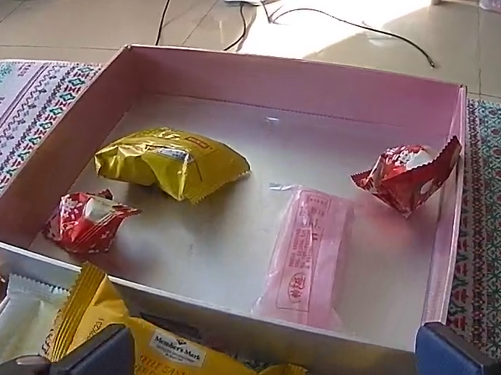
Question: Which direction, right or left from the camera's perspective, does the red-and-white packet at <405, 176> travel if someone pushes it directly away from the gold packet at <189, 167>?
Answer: right

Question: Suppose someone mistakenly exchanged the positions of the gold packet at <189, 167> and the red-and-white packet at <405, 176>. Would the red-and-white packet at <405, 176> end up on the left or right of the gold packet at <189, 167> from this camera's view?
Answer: left

